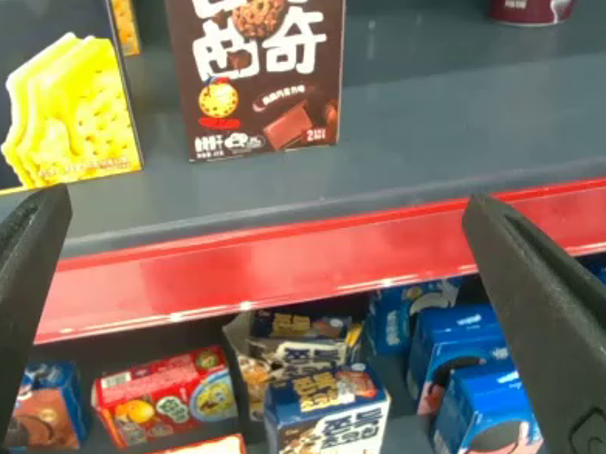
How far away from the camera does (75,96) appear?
0.26 m

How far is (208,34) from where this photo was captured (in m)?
0.26

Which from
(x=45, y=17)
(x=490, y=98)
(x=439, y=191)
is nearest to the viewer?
(x=45, y=17)

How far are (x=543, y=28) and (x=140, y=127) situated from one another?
355 mm

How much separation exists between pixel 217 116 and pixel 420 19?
11.47 inches

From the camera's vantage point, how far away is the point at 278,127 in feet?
1.00

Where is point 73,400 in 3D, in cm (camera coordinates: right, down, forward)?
(-25.5, 19.4, 54.0)

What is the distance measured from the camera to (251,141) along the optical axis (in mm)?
306

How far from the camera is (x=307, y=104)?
30.1 cm

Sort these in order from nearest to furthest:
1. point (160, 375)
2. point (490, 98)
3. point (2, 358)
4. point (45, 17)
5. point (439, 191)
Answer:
point (2, 358)
point (45, 17)
point (439, 191)
point (490, 98)
point (160, 375)

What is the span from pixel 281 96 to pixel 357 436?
13.78 inches

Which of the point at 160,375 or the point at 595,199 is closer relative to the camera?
the point at 595,199

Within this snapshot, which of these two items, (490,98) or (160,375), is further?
(160,375)

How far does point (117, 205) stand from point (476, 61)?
0.30 metres

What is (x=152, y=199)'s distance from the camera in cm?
27.8

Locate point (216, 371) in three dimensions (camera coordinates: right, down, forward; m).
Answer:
(-0.096, 0.159, 0.558)

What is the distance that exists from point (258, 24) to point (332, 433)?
1.221ft

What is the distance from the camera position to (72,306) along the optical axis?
246mm

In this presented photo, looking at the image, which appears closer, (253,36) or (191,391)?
(253,36)

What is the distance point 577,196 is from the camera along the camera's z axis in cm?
30.0

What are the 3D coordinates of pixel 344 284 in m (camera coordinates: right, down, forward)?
(0.021, 0.031, 0.281)

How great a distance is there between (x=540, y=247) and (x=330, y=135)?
216mm

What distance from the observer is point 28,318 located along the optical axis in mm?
96
